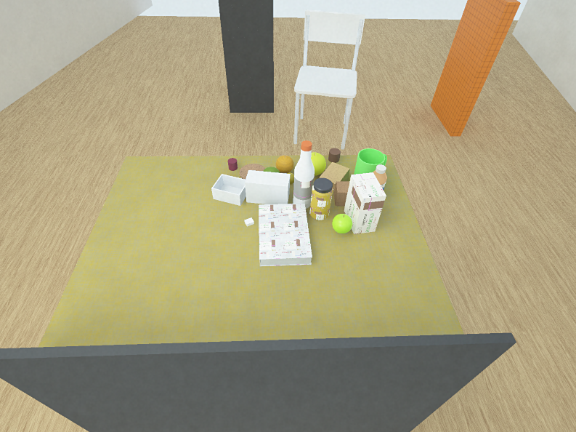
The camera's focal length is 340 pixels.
Prompt: How far is it from the jar at column 321, row 198 over to the spot at pixel column 85, row 225 in inches? No need to be exact. Just the number.
Response: 69

Prompt: How far is it from the block at column 267, row 188 over to the book at column 284, row 235 in inches? No need to be exact. Just the number.
Response: 7

Prompt: How far is it from the spot at pixel column 415, row 281 over to the bottle at column 303, row 176 in inches? No need to be exact. Just the number.
Response: 17

Prompt: How far is it from the spot at pixel column 564, row 363 over to the spot at pixel column 253, row 165 in inches? No need to be exact. Just the number.
Response: 67

